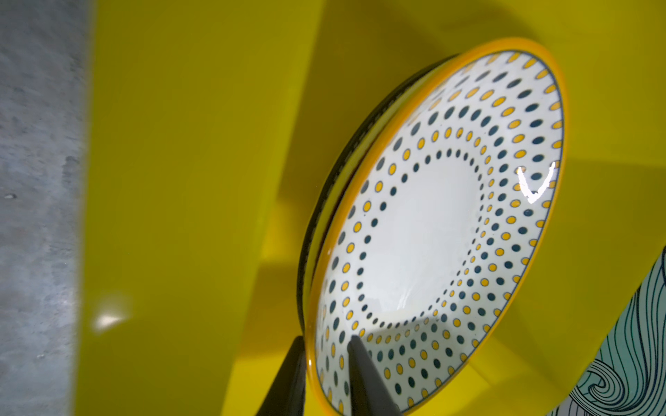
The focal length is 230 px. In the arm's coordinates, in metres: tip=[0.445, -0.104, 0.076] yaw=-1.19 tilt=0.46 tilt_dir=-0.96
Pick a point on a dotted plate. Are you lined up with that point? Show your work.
Dotted plate: at (425, 230)
Going straight down, the gripper lands at: (315, 329)
Error right in the image ≈ 0.086 m
Error up in the image ≈ 0.019 m
Image right, in the arm's axes = (cos(yaw), sin(yaw)) = (cos(-1.19), sin(-1.19)) = (0.372, -0.928)
Image up, in the arm's axes = (-sin(yaw), cos(yaw)) = (0.928, 0.372)
Move = error right · image right + error up · image up = 0.086 · (0.372, -0.928) + 0.019 · (0.928, 0.372) = (0.050, -0.073) m
Goal = tip + move = (0.445, -0.104) + (0.050, -0.073) = (0.495, -0.177) m
Distance to move = √(0.050² + (-0.073)²) = 0.088 m
Lined up (within 0.02 m)? 0.088 ≥ 0.02, so no
